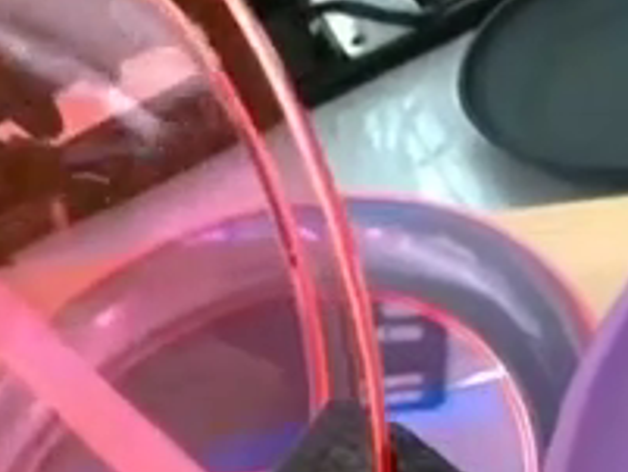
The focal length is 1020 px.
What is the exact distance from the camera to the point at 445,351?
20.0 centimetres

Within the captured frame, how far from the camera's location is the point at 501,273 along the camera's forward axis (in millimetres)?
208

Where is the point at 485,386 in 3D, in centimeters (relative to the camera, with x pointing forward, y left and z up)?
(19.0, -3.2, -2.8)

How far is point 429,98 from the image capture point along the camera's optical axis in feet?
1.750

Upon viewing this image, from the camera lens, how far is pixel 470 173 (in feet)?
1.563

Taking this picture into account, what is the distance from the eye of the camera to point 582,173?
0.430m

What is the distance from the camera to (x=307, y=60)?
0.578m

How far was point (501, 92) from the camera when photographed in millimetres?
493

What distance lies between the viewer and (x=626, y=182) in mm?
426

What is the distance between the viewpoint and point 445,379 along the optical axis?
7.71 inches
